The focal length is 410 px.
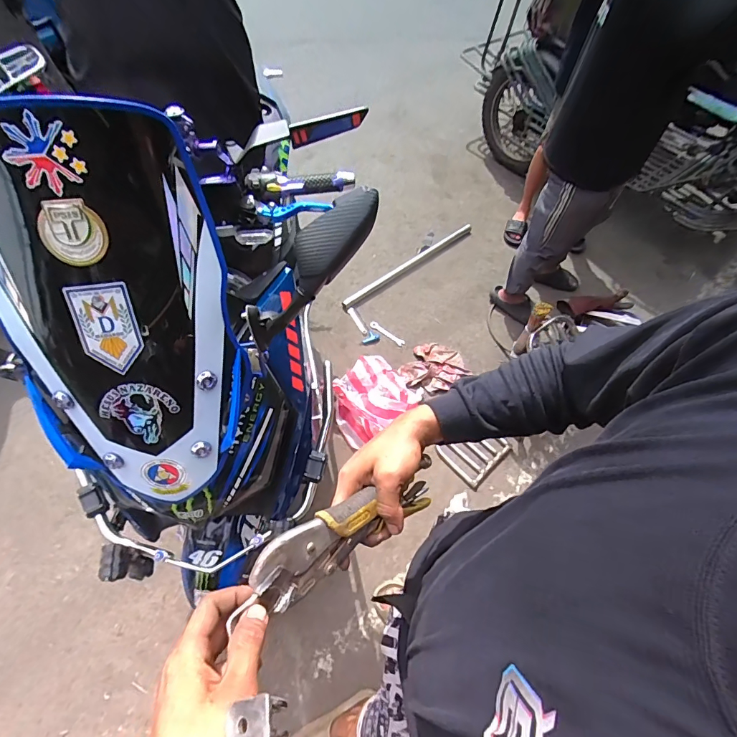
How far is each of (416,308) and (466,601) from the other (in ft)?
5.764

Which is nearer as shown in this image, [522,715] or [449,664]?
[522,715]

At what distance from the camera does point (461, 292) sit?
2.053 meters

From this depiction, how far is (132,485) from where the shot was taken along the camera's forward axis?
678 millimetres

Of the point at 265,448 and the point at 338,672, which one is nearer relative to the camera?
the point at 265,448

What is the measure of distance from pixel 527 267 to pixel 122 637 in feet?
6.433

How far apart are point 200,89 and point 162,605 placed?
1476mm

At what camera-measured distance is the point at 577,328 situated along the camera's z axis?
172.2 cm

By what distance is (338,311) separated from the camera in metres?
2.012

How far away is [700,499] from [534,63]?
8.490 feet

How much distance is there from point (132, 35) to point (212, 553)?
3.852ft

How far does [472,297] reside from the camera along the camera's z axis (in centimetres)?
199.1

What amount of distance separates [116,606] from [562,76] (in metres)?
2.800

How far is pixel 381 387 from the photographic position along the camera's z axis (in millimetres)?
1622

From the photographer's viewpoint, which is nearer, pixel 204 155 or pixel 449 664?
pixel 449 664

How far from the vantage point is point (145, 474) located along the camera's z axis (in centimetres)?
66.3

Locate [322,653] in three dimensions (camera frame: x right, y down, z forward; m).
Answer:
(-0.143, 0.893, 1.287)

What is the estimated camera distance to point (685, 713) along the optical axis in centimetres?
15.9

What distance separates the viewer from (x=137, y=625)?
129.0 cm

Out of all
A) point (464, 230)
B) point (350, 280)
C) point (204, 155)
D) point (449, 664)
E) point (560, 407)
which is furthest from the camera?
point (464, 230)

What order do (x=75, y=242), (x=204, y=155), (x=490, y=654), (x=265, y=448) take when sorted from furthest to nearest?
1. (x=265, y=448)
2. (x=204, y=155)
3. (x=75, y=242)
4. (x=490, y=654)

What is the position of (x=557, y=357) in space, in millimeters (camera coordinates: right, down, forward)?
(213, -13, 464)

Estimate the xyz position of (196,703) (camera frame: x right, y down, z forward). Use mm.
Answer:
(-112, 219, 268)
